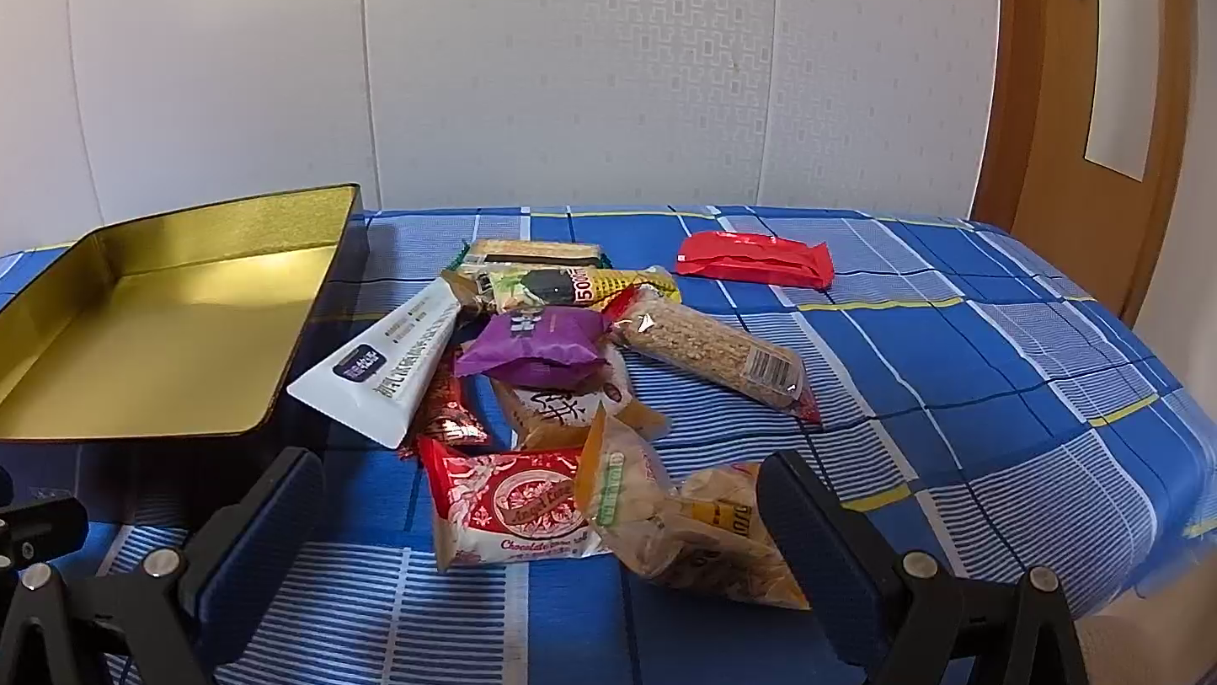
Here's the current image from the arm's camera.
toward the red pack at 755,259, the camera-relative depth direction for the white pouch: farther
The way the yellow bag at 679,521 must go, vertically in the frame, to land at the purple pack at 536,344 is up.
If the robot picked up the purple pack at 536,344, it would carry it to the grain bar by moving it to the right in the frame.
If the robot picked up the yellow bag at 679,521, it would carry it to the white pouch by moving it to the left in the frame.
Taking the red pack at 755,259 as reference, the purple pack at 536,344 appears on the left side in the photo.
